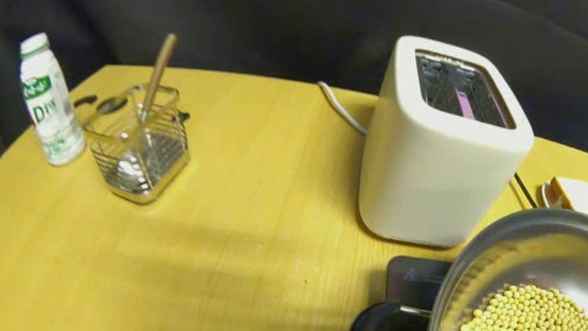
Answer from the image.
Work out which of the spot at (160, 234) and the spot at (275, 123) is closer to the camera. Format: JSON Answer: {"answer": "spot at (160, 234)"}
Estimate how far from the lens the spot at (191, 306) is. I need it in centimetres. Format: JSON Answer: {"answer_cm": 27.4}
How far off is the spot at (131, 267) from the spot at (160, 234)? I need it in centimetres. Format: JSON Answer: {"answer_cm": 5.1}
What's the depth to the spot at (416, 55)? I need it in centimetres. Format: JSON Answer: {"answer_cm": 34.8}
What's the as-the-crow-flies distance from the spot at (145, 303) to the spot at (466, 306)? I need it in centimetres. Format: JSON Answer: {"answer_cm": 27.6}
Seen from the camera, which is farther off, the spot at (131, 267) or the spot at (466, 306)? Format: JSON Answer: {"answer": "spot at (131, 267)"}
